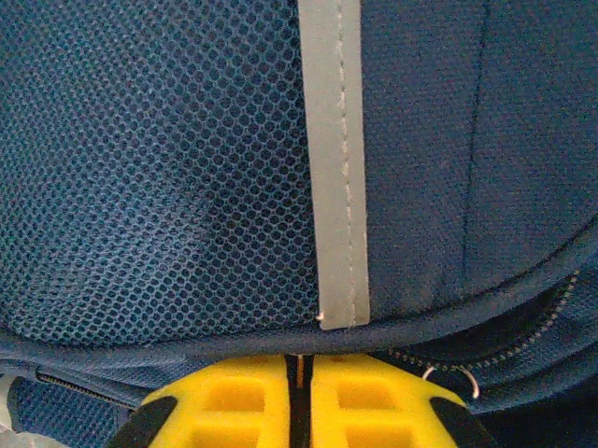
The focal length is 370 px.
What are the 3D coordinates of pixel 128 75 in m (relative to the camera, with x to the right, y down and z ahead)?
(-0.036, -0.030, 0.074)

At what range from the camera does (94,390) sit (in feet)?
0.330

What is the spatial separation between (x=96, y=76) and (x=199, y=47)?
2.4cm

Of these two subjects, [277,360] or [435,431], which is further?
[277,360]

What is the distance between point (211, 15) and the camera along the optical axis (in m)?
0.069

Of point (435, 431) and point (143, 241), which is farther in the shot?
point (143, 241)

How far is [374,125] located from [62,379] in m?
0.106

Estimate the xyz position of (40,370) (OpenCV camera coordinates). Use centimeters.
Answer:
(-7.1, 4.0, 9.8)

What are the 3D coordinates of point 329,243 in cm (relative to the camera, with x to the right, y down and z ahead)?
(0.6, 0.5, 7.7)

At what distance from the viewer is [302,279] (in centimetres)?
8.0

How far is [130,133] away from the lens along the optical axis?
7.7cm

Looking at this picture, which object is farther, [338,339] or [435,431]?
[338,339]

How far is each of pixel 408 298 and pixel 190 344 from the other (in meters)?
0.051

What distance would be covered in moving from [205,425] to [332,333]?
0.032 m

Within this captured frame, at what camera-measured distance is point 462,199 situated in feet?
0.258

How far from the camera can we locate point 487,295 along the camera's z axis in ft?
0.259

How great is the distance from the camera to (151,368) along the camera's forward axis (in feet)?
0.293

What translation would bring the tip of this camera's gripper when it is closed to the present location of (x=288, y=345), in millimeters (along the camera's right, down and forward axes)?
(-4, -8, -14)

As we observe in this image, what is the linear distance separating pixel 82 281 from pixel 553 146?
108mm

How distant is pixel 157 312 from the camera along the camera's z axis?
84 millimetres

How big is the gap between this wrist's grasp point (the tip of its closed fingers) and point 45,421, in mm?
90

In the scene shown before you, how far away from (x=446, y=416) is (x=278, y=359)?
34 mm

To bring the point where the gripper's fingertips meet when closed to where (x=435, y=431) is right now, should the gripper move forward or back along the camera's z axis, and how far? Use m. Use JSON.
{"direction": "back", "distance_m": 0.038}

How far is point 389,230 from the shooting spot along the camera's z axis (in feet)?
0.256

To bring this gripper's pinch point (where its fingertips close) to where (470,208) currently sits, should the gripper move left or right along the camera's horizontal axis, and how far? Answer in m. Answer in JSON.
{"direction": "right", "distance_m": 0.036}
